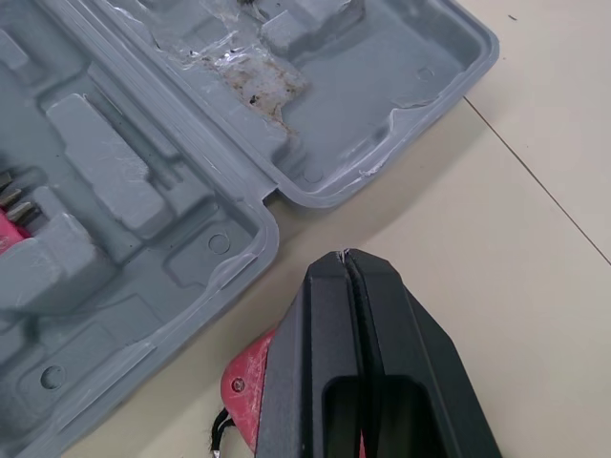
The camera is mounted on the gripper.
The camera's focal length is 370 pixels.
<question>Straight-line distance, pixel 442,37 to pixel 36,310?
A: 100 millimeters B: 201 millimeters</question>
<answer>B: 201 millimeters</answer>
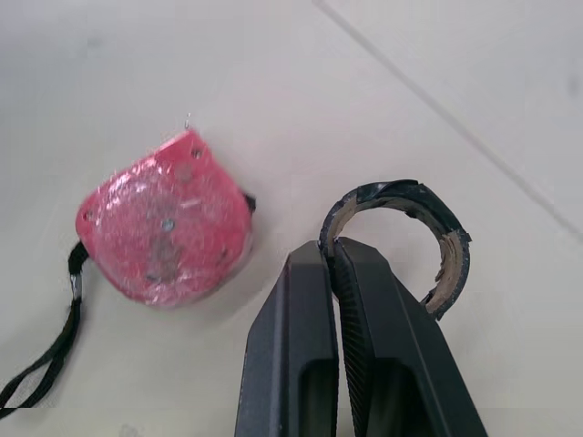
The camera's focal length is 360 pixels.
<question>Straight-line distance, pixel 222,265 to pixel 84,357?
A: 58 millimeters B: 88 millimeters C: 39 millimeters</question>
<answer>A: 58 millimeters</answer>
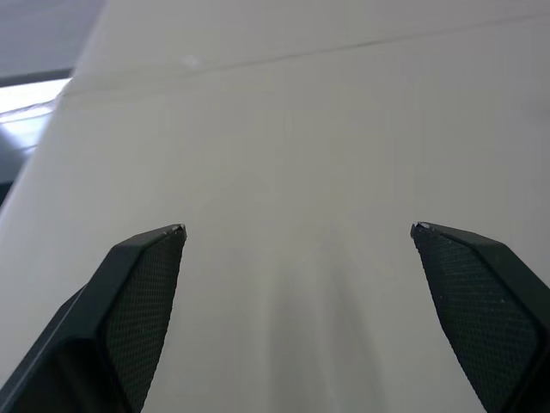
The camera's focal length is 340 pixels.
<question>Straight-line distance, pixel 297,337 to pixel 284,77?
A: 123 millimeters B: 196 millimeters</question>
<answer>B: 196 millimeters</answer>
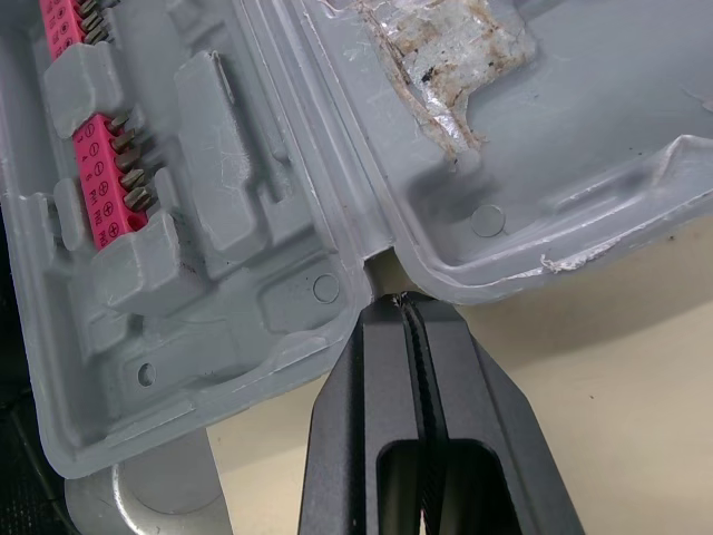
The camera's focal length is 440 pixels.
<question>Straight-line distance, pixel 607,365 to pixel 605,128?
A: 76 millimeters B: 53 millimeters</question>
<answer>B: 53 millimeters</answer>
